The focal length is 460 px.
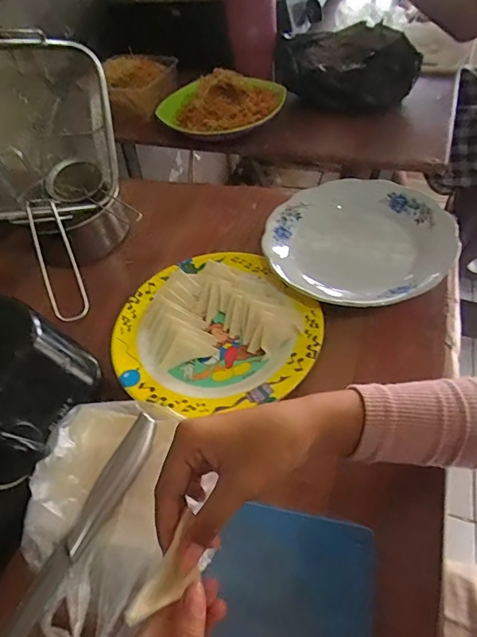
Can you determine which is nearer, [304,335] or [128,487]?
[128,487]

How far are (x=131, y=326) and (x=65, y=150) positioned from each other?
0.592 metres

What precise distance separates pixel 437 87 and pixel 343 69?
0.659 ft

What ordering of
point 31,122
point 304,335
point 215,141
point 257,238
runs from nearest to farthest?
point 304,335 → point 257,238 → point 215,141 → point 31,122

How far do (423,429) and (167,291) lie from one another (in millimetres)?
295

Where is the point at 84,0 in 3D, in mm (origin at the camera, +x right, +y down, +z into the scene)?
(-341, -706, 979)

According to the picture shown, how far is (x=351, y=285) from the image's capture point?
23.52 inches

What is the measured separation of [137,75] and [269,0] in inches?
10.63

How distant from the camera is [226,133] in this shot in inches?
29.67

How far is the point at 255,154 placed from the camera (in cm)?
80.0

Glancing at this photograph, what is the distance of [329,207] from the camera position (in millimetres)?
569

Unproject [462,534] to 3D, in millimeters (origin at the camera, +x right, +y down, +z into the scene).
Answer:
(512, 492, 1088)

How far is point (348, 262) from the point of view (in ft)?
1.912

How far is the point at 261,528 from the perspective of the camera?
0.353 metres

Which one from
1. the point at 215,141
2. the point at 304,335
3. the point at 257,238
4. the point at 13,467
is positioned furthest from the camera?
the point at 215,141

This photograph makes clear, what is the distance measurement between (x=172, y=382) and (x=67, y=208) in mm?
274

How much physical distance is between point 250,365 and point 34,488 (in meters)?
0.219

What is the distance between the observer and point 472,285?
1.624 meters

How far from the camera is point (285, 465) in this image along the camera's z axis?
276 millimetres

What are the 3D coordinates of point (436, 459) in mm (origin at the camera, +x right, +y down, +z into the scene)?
(142, 100, 338)

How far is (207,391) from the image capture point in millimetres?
450

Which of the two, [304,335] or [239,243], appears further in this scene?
[239,243]
